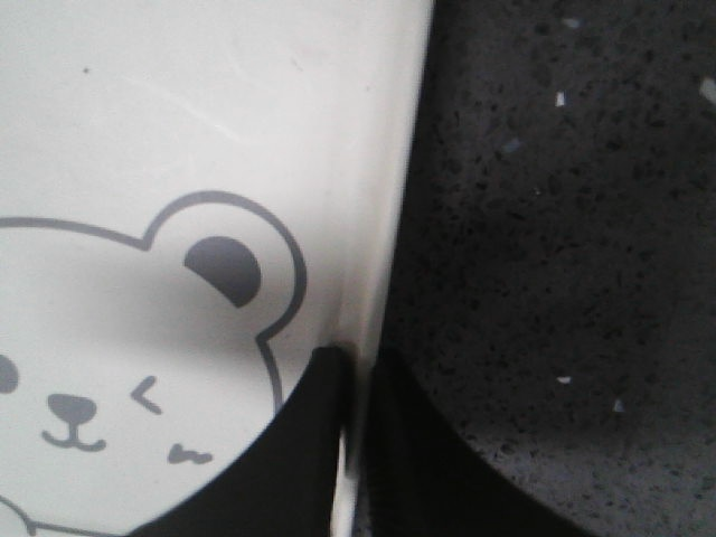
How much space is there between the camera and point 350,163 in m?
0.117

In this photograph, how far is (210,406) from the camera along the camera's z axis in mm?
138

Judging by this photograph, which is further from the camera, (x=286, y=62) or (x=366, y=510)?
(x=366, y=510)

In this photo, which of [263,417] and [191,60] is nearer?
[191,60]

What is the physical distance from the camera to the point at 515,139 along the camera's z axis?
113 mm

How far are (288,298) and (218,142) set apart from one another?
0.038 m

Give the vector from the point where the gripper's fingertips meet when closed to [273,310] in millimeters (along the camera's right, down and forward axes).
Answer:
(-20, -16, 9)

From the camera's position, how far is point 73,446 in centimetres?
14.5

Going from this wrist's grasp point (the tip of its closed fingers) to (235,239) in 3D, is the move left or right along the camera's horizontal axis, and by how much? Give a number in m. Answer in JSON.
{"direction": "left", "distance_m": 0.027}

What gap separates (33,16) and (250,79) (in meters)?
0.043

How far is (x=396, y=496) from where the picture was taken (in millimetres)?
67

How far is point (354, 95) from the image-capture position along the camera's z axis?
11.1cm

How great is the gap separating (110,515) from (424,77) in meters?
0.138

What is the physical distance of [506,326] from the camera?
0.125 m

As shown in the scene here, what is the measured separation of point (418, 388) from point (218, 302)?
0.055 metres

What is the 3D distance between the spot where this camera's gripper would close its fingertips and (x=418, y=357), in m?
0.018

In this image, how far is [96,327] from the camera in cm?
13.4

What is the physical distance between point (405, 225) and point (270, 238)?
30 millimetres

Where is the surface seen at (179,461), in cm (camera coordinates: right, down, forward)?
(-4.6, 5.4, 14.3)

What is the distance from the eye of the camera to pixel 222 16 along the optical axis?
0.108 m

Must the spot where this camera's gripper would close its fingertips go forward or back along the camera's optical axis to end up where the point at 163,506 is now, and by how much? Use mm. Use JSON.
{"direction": "forward", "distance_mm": 27}

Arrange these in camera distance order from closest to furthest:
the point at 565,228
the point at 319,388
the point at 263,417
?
the point at 319,388
the point at 565,228
the point at 263,417

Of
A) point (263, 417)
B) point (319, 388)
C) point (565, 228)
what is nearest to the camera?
point (319, 388)

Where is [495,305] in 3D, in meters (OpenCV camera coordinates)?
(0.031, 0.013, 0.124)

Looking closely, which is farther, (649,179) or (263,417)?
(263,417)

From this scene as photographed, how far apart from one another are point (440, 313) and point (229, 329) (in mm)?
49

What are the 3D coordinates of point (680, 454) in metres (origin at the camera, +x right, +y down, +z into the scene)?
(0.074, 0.047, 0.128)
